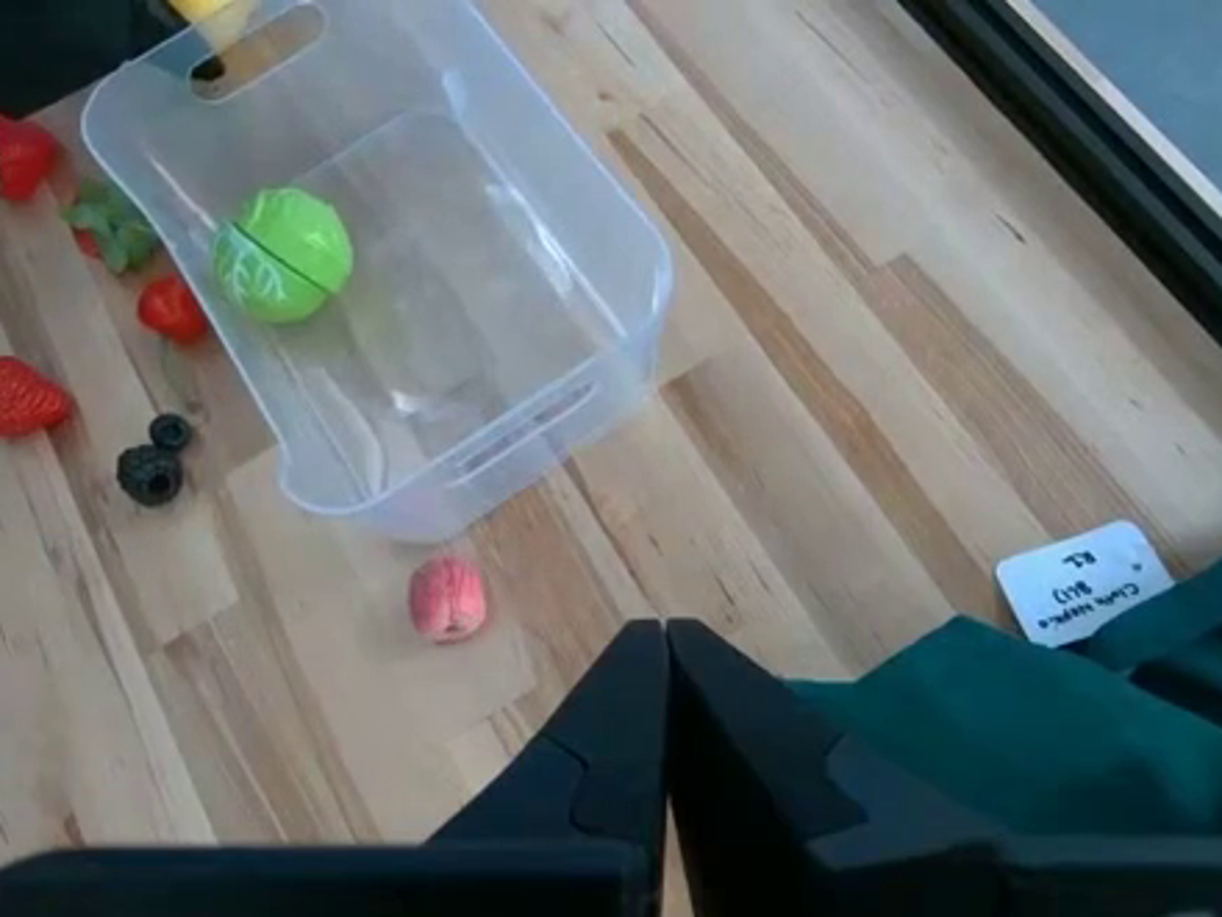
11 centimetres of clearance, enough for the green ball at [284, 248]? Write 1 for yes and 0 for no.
1
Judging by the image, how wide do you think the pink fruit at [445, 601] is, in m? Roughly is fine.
approx. 0.03 metres
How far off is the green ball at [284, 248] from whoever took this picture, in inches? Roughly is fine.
approx. 14 inches
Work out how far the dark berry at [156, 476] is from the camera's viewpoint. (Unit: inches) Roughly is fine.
approx. 14 inches
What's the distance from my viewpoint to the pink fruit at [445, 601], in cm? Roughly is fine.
approx. 33 centimetres
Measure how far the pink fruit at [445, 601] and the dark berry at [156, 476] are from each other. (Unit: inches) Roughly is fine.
approx. 5 inches
